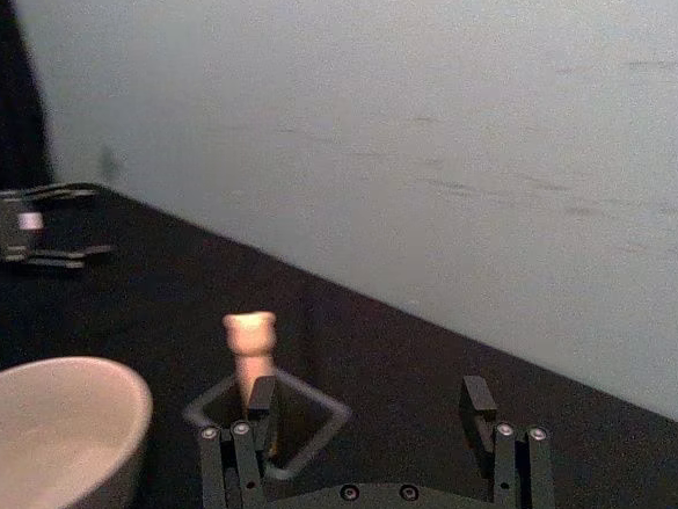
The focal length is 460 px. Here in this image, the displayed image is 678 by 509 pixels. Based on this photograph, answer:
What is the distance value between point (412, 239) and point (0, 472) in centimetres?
39.9

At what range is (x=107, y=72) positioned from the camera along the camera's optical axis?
734 millimetres

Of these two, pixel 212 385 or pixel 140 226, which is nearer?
pixel 212 385

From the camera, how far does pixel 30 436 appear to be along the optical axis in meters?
0.330

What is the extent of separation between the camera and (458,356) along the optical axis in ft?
1.523

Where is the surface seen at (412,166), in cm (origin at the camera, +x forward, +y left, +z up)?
(47.4, -7.6, 9.2)

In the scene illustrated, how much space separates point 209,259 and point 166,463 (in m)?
0.317

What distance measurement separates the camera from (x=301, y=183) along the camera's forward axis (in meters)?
0.572

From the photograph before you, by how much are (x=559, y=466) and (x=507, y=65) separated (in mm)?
335

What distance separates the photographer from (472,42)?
1.297 ft

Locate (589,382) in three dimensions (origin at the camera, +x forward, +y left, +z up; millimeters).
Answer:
(442, -246, -125)

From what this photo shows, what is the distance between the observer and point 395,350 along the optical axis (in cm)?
47.1

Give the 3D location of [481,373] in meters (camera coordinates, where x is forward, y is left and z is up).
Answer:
(0.444, -0.139, -0.117)

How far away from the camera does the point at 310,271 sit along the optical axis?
609mm

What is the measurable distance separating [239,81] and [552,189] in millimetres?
395

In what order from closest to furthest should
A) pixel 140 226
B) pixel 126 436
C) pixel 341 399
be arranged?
pixel 126 436, pixel 341 399, pixel 140 226

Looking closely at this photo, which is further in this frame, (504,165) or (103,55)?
(103,55)

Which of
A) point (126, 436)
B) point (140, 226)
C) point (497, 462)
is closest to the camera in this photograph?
point (497, 462)

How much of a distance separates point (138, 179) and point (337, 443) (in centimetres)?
60.7

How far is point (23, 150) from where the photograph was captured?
901 mm

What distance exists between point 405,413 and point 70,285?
429 millimetres

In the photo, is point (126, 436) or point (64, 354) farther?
point (64, 354)

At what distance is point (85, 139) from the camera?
33.43 inches
